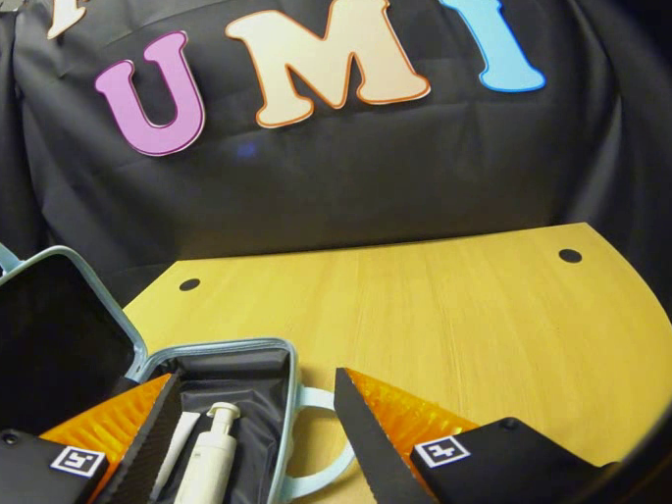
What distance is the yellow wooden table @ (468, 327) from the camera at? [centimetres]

47.6

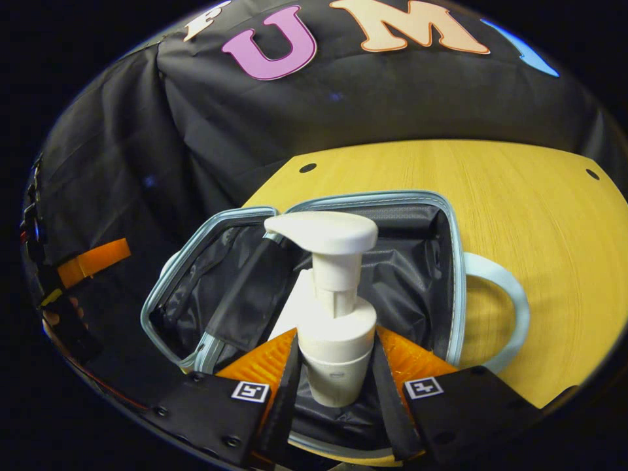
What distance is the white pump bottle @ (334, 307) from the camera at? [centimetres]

9.4

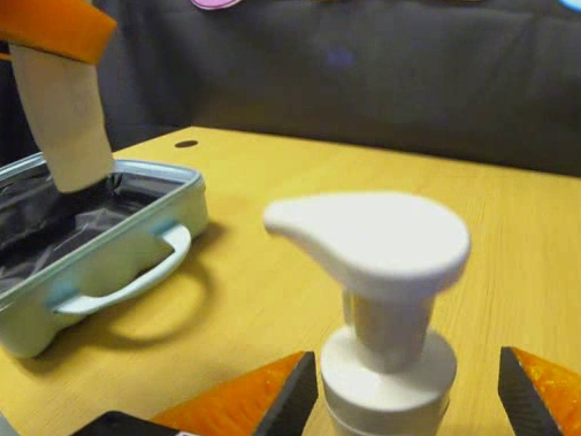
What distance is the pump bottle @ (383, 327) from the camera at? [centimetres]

10.1

